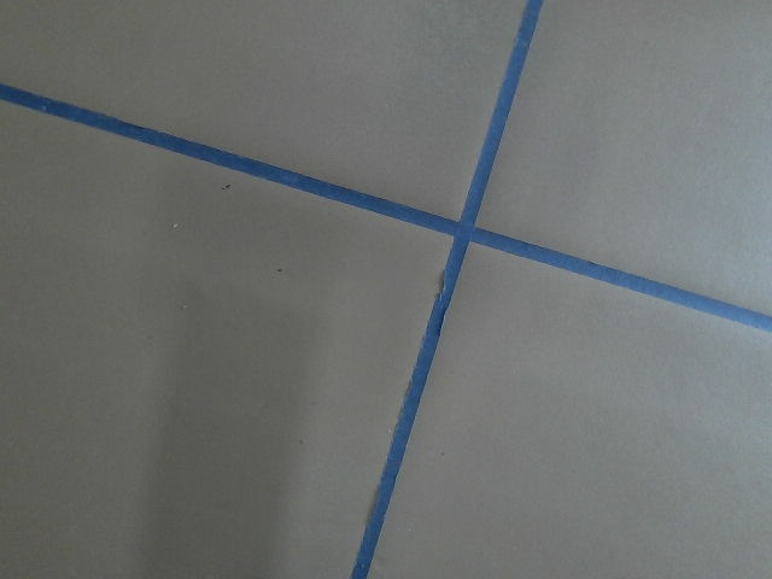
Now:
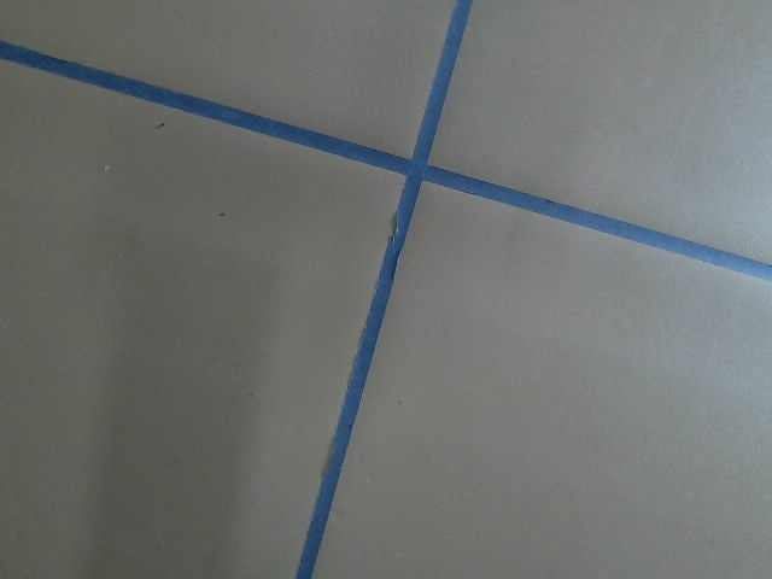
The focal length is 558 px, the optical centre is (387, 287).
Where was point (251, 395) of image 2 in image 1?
[301, 442]
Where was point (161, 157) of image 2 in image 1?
[225, 216]
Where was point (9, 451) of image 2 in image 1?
[73, 488]
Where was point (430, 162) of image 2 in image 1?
[477, 224]
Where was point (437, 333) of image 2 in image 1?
[480, 388]
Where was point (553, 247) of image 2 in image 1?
[595, 308]
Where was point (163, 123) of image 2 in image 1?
[229, 185]
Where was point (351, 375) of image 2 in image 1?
[397, 426]
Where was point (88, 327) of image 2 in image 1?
[152, 373]
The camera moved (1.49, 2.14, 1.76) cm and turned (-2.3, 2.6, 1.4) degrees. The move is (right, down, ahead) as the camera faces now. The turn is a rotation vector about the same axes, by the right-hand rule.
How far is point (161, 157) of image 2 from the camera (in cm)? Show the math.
Match in image 1: (225, 216)
Lens distortion: small
Corrected for the turn = (225, 216) rotated by (2.3, -2.6, -1.4) degrees = (194, 196)
Disparity in y = 196 - 157 = 39 px
Pixels from centre = 196 - 287 = -91 px
Depth = (focal length * move down - pixels from centre * move ahead) / disparity = (558 * 2.14 - (-91) * 1.76) / 39 = (1194.12 - (-160.16)) / 39 = 1354.28 / 39 = 34.7 cm
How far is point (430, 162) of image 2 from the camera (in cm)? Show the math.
Match in image 1: (477, 224)
Lens distortion: small
Corrected for the turn = (477, 224) rotated by (2.3, -2.6, -1.4) degrees = (450, 200)
Disparity in y = 200 - 162 = 38 px
Pixels from centre = 200 - 287 = -87 px
Depth = (focal length * move down - pixels from centre * move ahead) / disparity = (558 * 2.14 - (-87) * 1.76) / 38 = (1194.12 - (-153.12)) / 38 = 1347.24 / 38 = 35.5 cm
